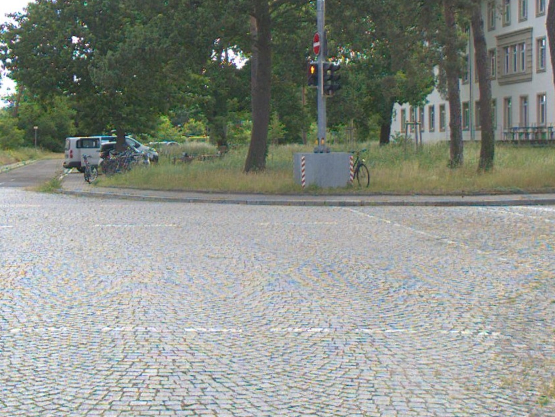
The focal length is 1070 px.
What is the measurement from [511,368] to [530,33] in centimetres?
6923

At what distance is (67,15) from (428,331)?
3932 cm

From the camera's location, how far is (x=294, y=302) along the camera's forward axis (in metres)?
10.3

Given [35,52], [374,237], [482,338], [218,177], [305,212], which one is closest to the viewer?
[482,338]

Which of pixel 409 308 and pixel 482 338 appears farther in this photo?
pixel 409 308

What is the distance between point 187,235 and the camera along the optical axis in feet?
57.7

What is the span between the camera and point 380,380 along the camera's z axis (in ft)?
23.4

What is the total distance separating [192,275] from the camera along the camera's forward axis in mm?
12208

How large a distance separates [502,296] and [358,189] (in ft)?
60.6

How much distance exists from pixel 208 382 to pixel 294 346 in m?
1.43

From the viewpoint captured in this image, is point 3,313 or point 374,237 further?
point 374,237

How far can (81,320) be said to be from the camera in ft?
29.6

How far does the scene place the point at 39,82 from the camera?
1850 inches

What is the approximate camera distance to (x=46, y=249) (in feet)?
49.3

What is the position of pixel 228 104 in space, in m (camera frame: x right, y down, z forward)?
(-3.11, -6.38, 68.91)

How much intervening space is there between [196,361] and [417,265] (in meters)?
6.53

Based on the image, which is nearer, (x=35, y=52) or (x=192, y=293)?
(x=192, y=293)

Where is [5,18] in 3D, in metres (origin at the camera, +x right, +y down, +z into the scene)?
(-12.60, -8.40, 48.47)

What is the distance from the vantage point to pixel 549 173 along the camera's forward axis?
30.1 m

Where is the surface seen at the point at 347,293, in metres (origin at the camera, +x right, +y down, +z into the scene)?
(0.69, 0.81, 10.93)

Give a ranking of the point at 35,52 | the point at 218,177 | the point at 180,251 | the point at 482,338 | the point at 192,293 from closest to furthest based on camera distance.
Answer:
1. the point at 482,338
2. the point at 192,293
3. the point at 180,251
4. the point at 218,177
5. the point at 35,52

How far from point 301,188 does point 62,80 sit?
70.5 feet

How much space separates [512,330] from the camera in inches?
367
